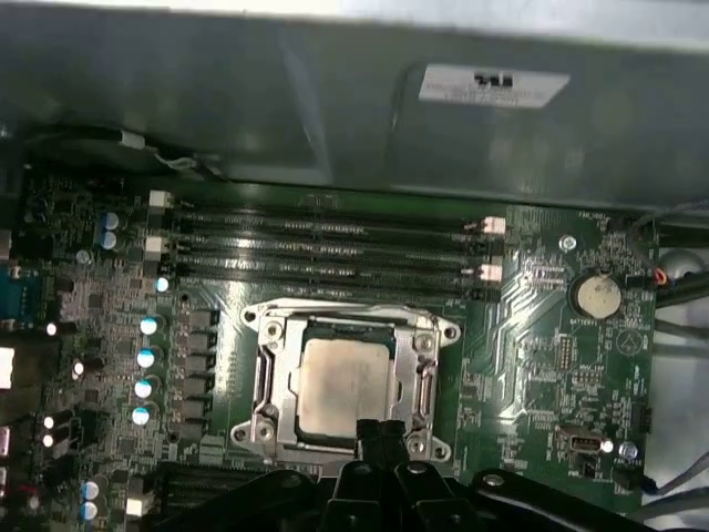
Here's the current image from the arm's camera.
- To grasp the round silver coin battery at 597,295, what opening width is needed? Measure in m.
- 0.021 m
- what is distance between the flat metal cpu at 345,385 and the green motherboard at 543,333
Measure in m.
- 0.096 m
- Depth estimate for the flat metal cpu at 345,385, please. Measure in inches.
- 7.8 in
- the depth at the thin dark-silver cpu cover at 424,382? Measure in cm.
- 19.9 cm
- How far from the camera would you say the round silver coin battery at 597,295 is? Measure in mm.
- 199 mm
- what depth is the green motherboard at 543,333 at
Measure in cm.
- 20.5 cm
